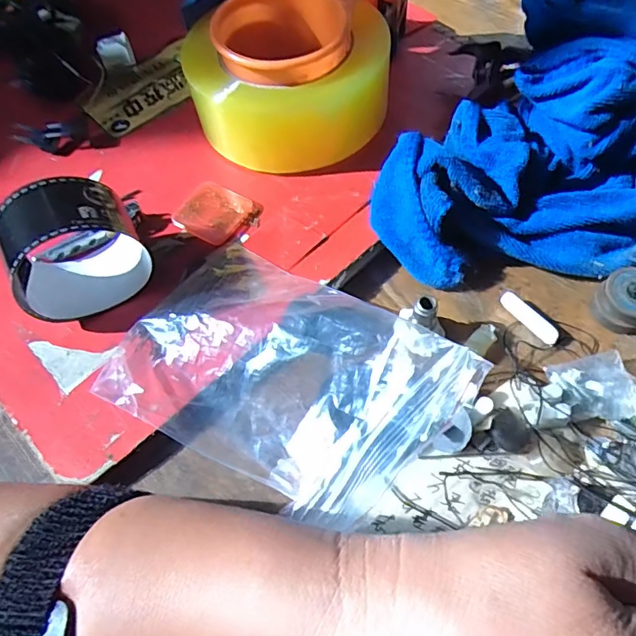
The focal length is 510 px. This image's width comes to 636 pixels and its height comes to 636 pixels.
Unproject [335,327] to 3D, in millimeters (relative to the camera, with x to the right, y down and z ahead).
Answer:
(8, 4, 235)

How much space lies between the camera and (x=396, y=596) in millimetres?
129

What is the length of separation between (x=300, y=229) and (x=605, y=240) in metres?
0.168

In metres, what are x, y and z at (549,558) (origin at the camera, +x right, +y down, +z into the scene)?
(0.058, 0.060, 0.128)

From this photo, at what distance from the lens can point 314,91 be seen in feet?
0.940

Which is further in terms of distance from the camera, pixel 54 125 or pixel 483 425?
pixel 54 125

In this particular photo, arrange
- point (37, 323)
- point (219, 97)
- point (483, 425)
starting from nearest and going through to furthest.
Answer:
point (483, 425)
point (37, 323)
point (219, 97)

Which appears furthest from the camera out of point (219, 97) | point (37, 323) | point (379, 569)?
point (219, 97)

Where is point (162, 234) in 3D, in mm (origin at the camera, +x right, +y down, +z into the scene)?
(-88, -47, 290)

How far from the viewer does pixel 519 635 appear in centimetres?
11.8

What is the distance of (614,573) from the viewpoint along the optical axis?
0.434 ft

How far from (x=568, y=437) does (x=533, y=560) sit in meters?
0.129

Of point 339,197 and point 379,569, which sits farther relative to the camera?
point 339,197

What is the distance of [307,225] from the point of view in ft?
0.942

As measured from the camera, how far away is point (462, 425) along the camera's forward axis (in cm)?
23.0

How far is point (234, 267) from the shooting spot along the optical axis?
0.274 m

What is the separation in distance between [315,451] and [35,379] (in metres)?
0.141

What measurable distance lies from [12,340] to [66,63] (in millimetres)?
205

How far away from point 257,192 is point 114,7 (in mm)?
265

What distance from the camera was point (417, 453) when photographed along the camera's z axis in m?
0.235

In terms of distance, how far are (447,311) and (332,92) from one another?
0.460ft

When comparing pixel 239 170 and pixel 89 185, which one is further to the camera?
pixel 239 170

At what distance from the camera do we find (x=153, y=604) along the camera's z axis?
0.138 metres
